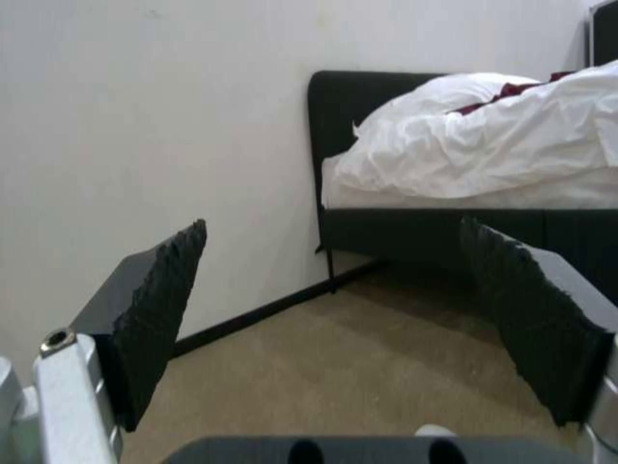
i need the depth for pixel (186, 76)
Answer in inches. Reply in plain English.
The estimated depth of pixel (186, 76) from the camera is 47.6 in.
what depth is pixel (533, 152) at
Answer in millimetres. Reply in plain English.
Measured from the camera, pixel (533, 152) is 724 mm away.
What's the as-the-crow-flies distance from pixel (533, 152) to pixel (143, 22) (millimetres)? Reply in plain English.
The actual distance between pixel (533, 152) and pixel (143, 22) is close to 1274 mm.
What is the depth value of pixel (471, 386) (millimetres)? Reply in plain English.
The depth of pixel (471, 386) is 800 mm.
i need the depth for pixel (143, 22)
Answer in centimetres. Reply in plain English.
From the viewpoint of this photo, pixel (143, 22) is 112.1 cm away.
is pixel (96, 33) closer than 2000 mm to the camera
yep
